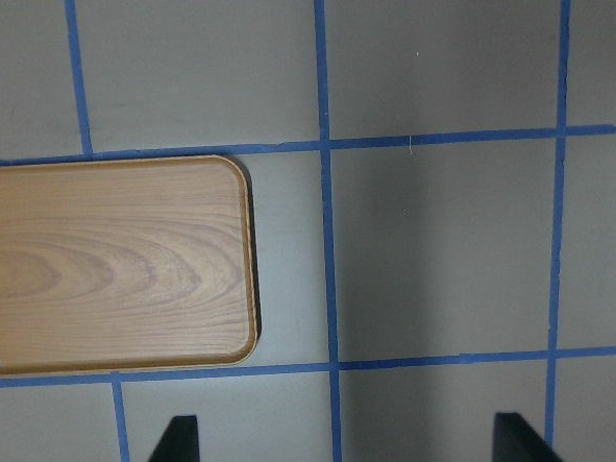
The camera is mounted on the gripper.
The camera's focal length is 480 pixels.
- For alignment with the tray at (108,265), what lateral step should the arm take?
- About 22.2 cm to the left.
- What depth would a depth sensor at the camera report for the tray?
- About 51.3 cm.
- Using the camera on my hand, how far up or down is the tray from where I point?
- Offset is 0.6 cm up.
